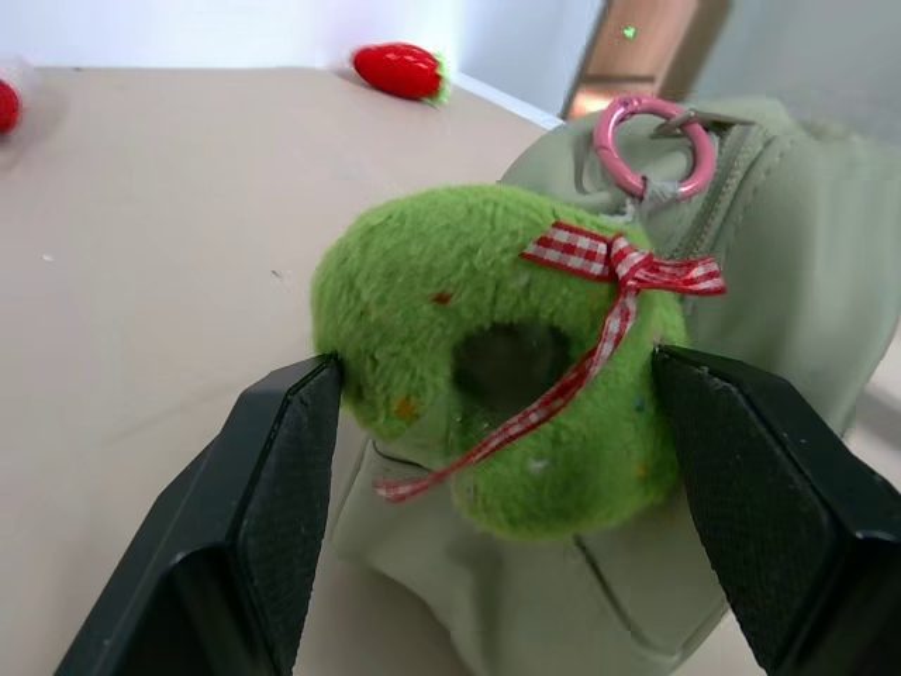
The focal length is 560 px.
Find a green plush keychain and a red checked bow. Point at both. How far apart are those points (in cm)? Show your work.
Green plush keychain: at (493, 317), depth: about 10.0 cm
Red checked bow: at (580, 252), depth: about 9.6 cm
Offset in the image plane: about 1.9 cm
Depth offset = 10.0 - 9.6 = 0.4 cm
Straight-line distance = sqrt(offset in the image plane^2 + depth offset^2) = sqrt(1.9^2 + 0.4^2) = 1.9 cm
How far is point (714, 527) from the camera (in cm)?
8.0
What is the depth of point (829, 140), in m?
0.118
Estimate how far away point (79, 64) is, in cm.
45.8
